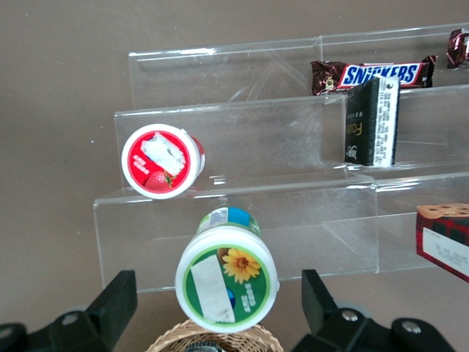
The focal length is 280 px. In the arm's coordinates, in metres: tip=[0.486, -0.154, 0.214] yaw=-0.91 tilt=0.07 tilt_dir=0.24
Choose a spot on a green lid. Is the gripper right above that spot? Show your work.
Green lid: at (226, 277)
Spot straight below the gripper: (220, 273)
Offset right in the image ≈ 0.003 m
Offset up in the image ≈ 0.001 m
Image right, in the arm's axes = (cos(yaw), sin(yaw)) = (cos(-0.91), sin(-0.91)) = (0.614, -0.790)
Image up, in the arm's axes = (-sin(yaw), cos(yaw)) = (0.790, 0.614)
Move = offset right · image right + offset up · image up = 0.003 · (0.614, -0.790) + 0.001 · (0.790, 0.614) = (0.003, -0.002) m
Goal = tip + move = (0.486, -0.154) + (0.003, -0.002) = (0.489, -0.156) m
Length of the move = √(0.003² + (-0.002)²) = 0.004 m
Lined up (within 0.02 m)? 0.004 < 0.02, so yes
